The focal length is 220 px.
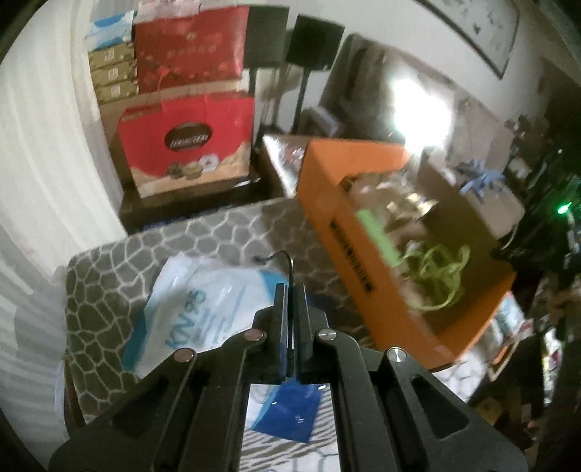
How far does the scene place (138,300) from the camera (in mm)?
206

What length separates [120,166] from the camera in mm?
485

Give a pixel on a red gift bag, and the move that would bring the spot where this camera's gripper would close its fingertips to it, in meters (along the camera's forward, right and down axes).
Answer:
(188, 145), offset (0.344, -0.240, -0.250)

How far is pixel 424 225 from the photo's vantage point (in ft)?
1.183

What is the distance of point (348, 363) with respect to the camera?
0.060 metres

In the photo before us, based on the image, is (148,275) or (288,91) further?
(288,91)

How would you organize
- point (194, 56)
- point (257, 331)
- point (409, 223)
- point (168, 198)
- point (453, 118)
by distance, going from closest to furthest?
1. point (257, 331)
2. point (409, 223)
3. point (194, 56)
4. point (168, 198)
5. point (453, 118)

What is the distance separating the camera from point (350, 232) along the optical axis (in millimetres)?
224

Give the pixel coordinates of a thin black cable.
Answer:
(290, 272)

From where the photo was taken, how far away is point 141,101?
39.0cm

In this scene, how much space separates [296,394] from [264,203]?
9.90 inches

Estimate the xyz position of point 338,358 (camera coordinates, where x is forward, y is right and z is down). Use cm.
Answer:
(6.3, 1.6, 4.0)

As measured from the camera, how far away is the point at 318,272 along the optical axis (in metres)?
0.269

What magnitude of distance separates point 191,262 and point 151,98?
0.453 meters

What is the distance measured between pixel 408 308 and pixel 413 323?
0.014 m

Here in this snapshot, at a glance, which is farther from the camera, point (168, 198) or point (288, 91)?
point (288, 91)

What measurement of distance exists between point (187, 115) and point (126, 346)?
456 millimetres

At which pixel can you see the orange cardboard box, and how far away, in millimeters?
(337, 218), 242 millimeters

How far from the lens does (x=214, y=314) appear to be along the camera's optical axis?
21.0 cm

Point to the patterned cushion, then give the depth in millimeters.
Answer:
(109, 261), 221 millimeters

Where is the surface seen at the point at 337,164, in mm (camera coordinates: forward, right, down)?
(323, 74, -106)
